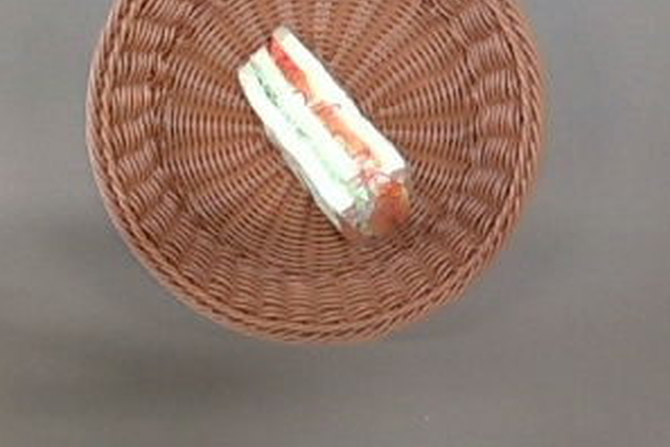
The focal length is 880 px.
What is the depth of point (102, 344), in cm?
66.1
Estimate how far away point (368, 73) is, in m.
0.596
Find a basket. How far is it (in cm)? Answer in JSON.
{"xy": [163, 161], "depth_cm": 60.7}
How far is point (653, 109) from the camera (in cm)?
61.5
